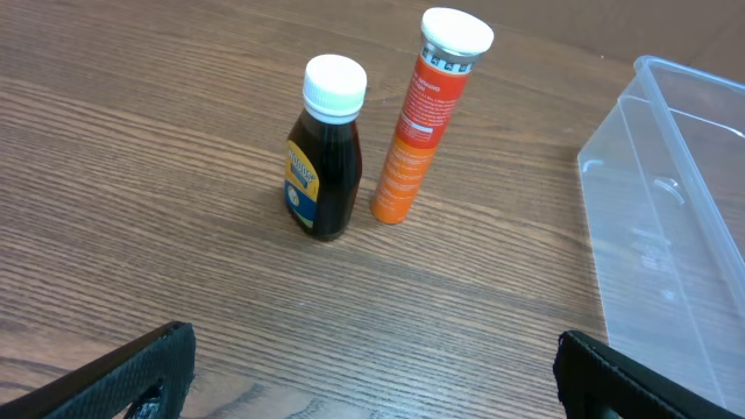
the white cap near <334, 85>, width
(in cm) about 2.8 centimetres
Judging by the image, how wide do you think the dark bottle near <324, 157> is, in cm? about 4.0 centimetres
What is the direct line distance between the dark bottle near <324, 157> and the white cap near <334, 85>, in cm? about 4.0 centimetres
